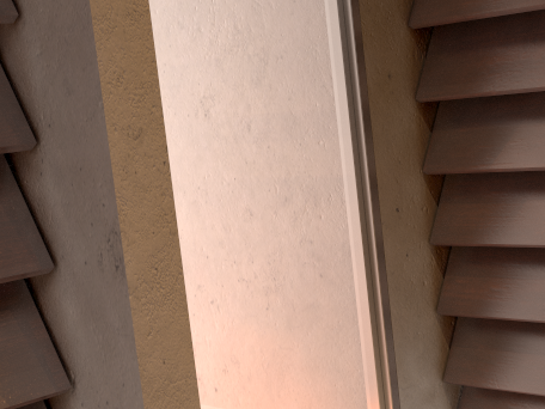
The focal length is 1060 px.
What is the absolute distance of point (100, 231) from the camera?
157cm

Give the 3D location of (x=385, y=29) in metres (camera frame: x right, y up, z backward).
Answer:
(0.29, 0.44, -2.68)

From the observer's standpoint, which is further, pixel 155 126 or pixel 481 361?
pixel 481 361

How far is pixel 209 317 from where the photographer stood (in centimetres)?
233

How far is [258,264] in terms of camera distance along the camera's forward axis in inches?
95.4

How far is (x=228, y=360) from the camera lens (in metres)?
2.36

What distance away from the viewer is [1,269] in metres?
1.61

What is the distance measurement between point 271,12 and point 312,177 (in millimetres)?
396

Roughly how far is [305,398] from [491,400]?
0.58 metres

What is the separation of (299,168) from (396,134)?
331mm

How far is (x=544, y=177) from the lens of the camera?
2586 millimetres

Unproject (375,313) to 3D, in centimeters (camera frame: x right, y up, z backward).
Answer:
(26, -28, -268)

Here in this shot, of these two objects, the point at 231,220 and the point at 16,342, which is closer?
the point at 16,342

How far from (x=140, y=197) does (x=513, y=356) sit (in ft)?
4.72

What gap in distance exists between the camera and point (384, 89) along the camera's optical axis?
2.67 m

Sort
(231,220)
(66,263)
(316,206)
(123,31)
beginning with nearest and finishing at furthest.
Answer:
(123,31) → (66,263) → (231,220) → (316,206)

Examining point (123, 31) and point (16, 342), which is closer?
point (123, 31)

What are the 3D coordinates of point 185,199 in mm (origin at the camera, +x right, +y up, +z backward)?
(-181, 11, -2284)

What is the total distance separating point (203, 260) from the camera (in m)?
2.31

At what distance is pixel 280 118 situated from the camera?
2471 mm

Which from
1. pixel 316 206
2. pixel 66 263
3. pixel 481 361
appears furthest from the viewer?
pixel 481 361

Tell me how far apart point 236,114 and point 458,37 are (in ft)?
2.26

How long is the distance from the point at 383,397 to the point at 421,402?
13 cm
